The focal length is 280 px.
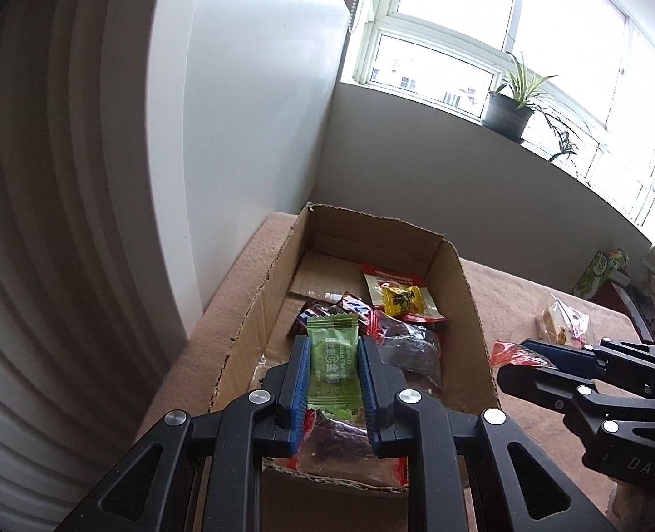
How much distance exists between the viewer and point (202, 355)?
0.681ft

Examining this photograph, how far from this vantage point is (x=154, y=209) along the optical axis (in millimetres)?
135

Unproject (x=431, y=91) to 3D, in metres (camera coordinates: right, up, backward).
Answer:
(0.548, 0.934, -1.207)

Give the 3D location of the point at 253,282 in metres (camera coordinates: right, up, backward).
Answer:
(-0.078, -0.017, -0.286)

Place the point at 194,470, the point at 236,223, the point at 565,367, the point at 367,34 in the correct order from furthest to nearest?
the point at 367,34 > the point at 236,223 > the point at 565,367 > the point at 194,470

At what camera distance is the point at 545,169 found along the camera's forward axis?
0.63 m

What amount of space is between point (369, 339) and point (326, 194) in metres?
0.75

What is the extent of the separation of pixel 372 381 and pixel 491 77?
1.69 meters

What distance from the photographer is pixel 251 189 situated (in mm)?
314

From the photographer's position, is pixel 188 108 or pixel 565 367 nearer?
pixel 565 367

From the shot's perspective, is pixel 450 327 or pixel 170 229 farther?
pixel 450 327

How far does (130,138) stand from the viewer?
0.11m

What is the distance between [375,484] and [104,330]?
0.31 m

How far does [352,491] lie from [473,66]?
5.580 feet

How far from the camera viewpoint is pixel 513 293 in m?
0.35

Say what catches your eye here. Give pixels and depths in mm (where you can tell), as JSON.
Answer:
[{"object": "bread packet", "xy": [560, 321], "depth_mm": 258}, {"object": "open cardboard box", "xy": [468, 295], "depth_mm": 228}, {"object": "green candy packet", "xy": [329, 360], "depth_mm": 113}, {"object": "potted plant", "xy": [509, 110], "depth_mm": 567}, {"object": "green carton", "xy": [601, 272]}]

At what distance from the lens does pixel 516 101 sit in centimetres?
53.5

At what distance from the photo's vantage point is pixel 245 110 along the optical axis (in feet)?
0.75
